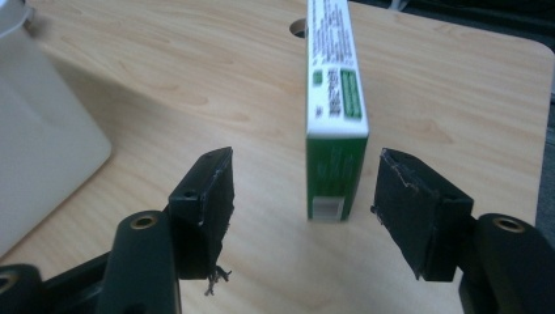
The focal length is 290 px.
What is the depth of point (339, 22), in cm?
17.6
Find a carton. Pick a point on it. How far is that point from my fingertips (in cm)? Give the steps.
Where the fingertips would meet: at (299, 173), depth: about 11.2 cm
Carton: at (335, 110), depth: about 13.2 cm
Ahead = object depth - fingertip depth = 13.2 - 11.2 = 2.0 cm
Right of the fingertips: about 1.8 cm
Down from the fingertips: about -2.8 cm
Straight-line distance = sqrt(ahead^2 + right^2 + down^2) = sqrt(2.0^2 + 1.8^2 + (-2.8)^2) = 3.9 cm
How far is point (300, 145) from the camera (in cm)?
23.9
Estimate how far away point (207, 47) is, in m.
0.336
